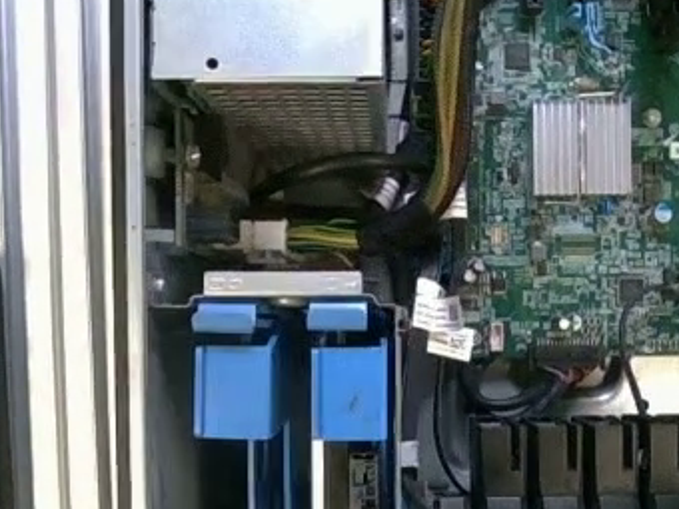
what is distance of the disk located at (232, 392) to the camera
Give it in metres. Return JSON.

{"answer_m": 0.222}

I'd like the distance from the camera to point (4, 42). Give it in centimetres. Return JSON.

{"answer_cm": 40.2}

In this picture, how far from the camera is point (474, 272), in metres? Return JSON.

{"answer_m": 0.347}

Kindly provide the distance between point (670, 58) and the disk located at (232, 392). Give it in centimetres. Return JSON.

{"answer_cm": 26.1}

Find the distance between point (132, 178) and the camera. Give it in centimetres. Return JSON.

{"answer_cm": 21.4}

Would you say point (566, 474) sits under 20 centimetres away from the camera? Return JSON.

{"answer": false}

